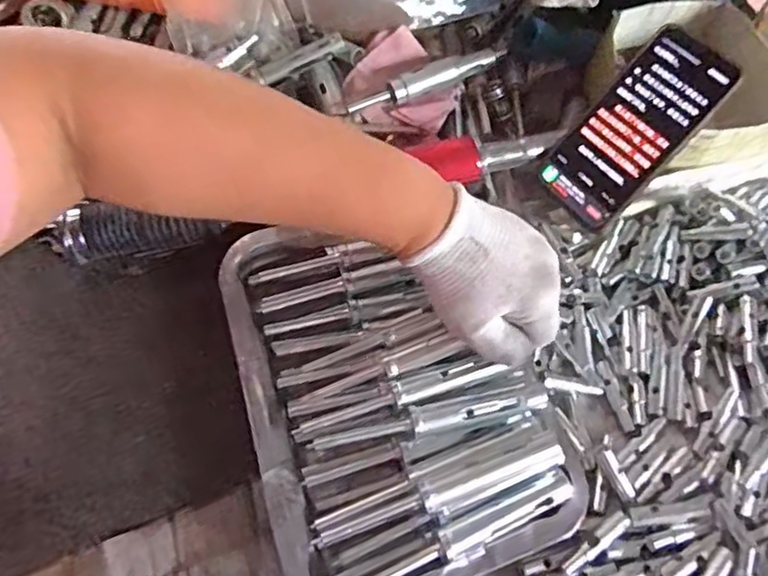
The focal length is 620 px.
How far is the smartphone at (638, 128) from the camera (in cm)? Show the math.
Edge pixels: (708, 46), (562, 206)
True span parallel to the image plane ≈ 16.8 cm
Apparent span = √((708 - 562)² + (206 - 46)²) = 217 px
Depth = focal length × true span / apparent span = 620 × 16.8 / 217 = 48.0 cm
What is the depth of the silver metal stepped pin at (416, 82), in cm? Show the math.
Edge pixels: (353, 119), (498, 49)
True span parallel to the image plane ≈ 13.8 cm
Apparent span = √((498 - 353)² + (119 - 49)²) = 161 px
Depth = focal length × true span / apparent span = 620 × 13.8 / 161 = 53.1 cm
